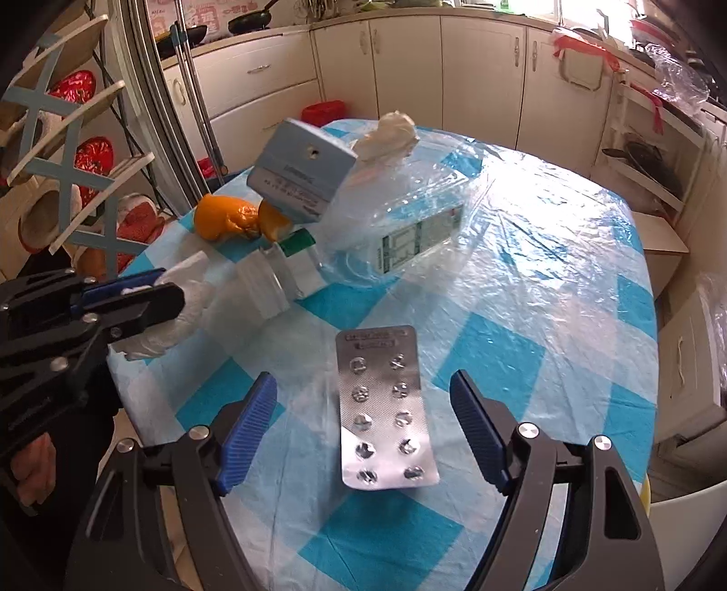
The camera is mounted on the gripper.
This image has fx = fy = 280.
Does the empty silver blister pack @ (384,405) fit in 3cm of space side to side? Nope
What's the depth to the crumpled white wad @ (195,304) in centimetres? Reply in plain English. Somewhere near 12.6cm.
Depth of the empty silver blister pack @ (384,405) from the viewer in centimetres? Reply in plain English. Its depth is about 13.3cm.
